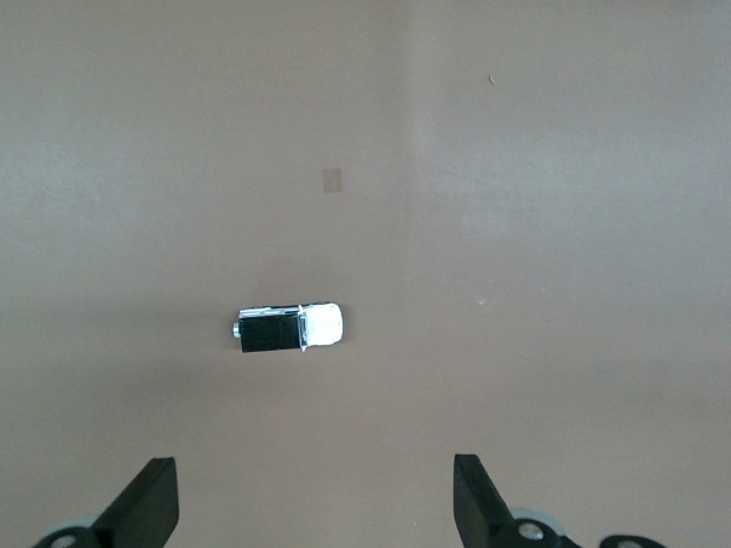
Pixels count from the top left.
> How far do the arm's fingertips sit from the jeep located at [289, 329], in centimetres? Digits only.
39.8
